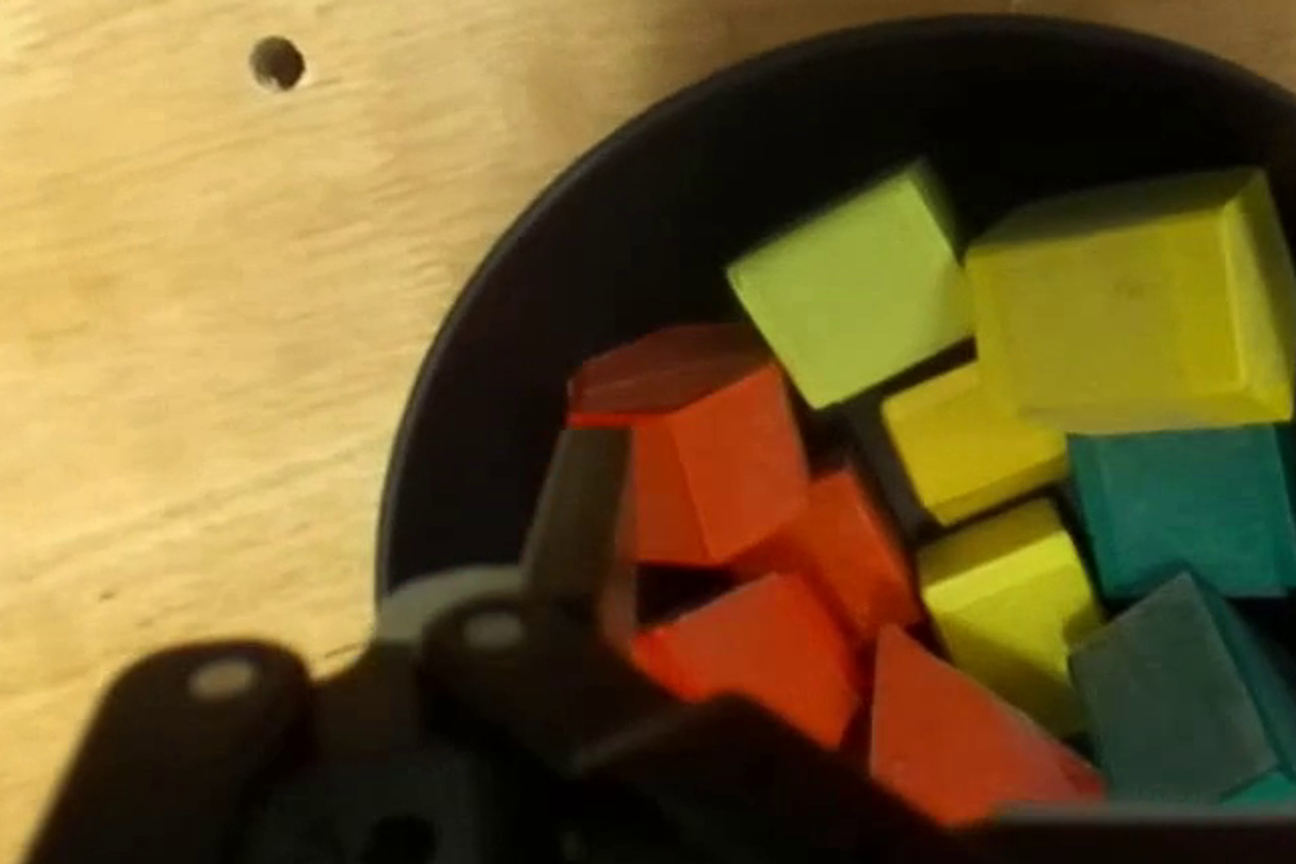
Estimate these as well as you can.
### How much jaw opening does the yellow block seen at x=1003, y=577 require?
I'd put it at 2.6 centimeters.

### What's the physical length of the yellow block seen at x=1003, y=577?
Looks like 3.9 centimeters.

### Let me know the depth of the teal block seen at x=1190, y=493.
Looks like 23.8 centimeters.

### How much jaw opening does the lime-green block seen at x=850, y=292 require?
I'd say 3.3 centimeters.

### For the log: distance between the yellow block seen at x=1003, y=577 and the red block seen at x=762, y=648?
Roughly 4.2 centimeters in a straight line.

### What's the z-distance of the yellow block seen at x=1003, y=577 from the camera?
Approximately 24.8 centimeters.

